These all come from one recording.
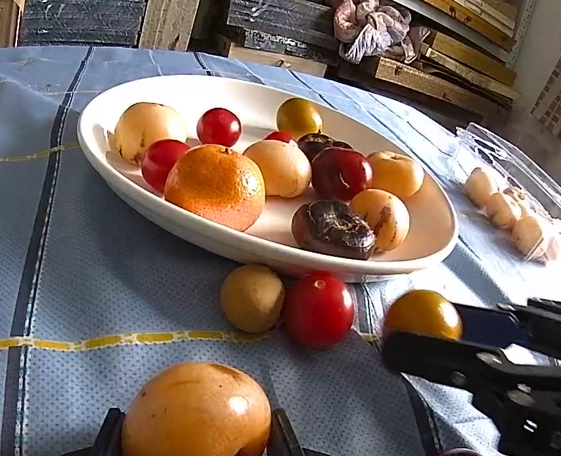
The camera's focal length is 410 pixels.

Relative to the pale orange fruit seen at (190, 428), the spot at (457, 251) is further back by 0.21 m.
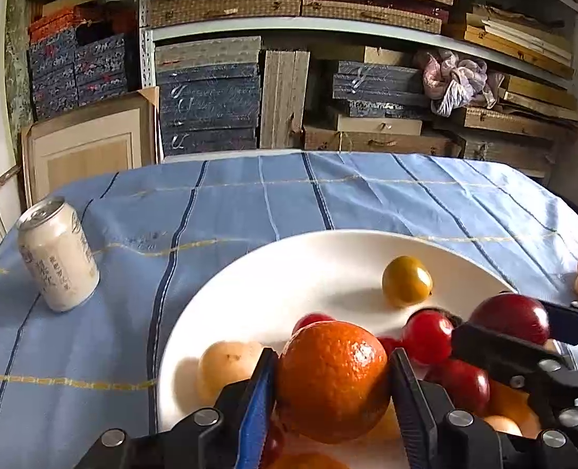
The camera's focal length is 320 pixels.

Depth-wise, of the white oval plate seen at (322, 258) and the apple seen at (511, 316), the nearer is the apple.
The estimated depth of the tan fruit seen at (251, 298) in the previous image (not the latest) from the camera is 0.16 m.
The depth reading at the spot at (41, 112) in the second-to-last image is 0.29 m.
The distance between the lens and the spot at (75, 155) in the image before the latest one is 0.25 m.
